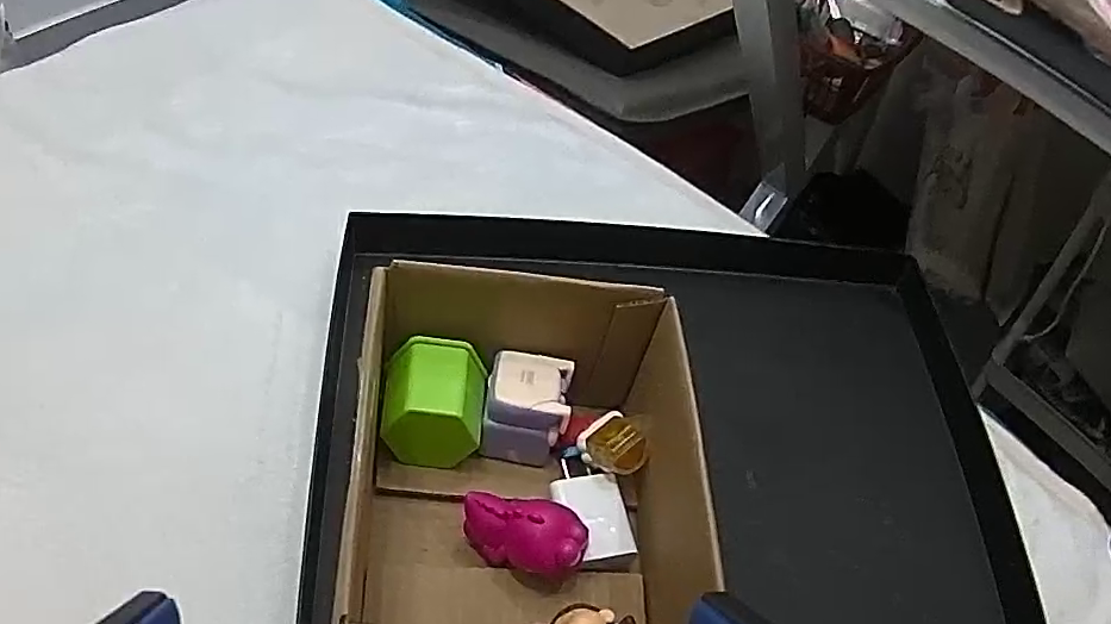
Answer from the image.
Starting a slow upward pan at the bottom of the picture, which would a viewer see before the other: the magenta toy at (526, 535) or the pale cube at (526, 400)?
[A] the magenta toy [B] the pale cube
[A]
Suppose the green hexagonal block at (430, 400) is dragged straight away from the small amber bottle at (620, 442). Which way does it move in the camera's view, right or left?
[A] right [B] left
[B]
